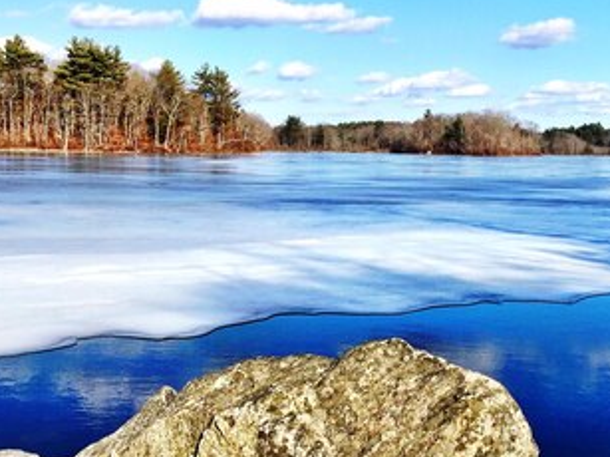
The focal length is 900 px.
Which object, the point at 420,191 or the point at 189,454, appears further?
the point at 420,191

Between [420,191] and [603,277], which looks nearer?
[603,277]

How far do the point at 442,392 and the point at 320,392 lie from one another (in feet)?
1.50

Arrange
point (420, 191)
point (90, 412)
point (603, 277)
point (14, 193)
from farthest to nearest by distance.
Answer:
1. point (420, 191)
2. point (14, 193)
3. point (603, 277)
4. point (90, 412)

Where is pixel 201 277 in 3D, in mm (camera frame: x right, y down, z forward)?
(-1547, 740, 13848)

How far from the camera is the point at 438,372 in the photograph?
335 centimetres

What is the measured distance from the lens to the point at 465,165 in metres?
72.1

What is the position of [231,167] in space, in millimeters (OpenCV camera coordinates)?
(-4517, -3773, 56854)

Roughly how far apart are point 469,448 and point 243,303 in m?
9.21

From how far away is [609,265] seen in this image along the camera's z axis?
1587 centimetres

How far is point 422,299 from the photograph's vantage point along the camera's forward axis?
12.7m

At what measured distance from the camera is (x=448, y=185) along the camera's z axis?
4064 cm

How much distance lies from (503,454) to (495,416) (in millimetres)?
131

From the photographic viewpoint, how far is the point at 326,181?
41649 millimetres

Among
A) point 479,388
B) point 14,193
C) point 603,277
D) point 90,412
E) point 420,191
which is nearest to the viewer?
point 479,388

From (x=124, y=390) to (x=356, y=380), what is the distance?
563 cm

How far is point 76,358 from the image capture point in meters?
9.74

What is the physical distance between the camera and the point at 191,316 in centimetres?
1136

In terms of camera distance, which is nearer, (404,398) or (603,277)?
(404,398)

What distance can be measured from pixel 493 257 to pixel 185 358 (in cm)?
823

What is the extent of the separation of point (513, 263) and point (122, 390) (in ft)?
29.4

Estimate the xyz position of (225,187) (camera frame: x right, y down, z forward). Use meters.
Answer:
(-2.97, -1.54, 34.61)

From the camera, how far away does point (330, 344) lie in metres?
10.4
